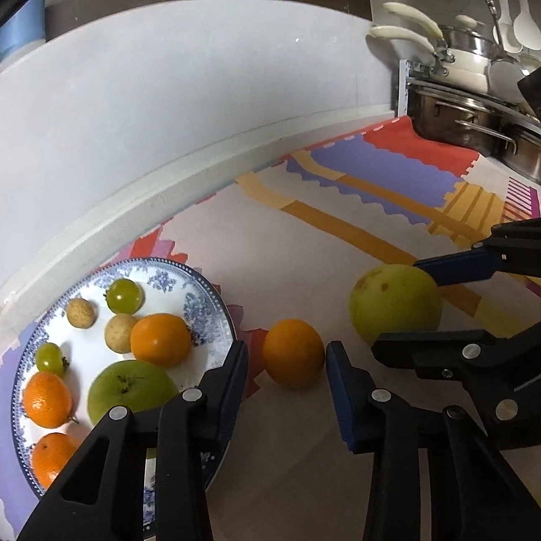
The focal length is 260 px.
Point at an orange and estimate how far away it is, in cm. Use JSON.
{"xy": [292, 352], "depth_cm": 11.4}
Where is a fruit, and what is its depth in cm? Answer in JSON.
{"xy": [395, 303], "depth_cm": 10.6}
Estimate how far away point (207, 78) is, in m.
0.192
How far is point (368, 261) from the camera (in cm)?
18.3
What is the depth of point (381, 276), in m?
0.116
